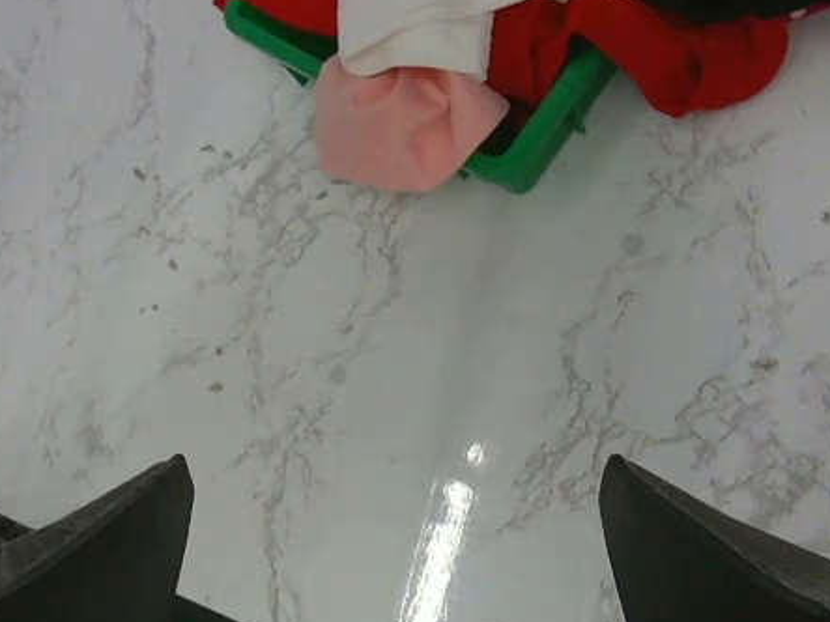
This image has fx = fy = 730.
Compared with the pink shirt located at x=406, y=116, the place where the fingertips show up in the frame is lower.
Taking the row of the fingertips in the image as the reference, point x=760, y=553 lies below it.
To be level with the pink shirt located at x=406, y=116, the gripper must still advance 10.9 in.
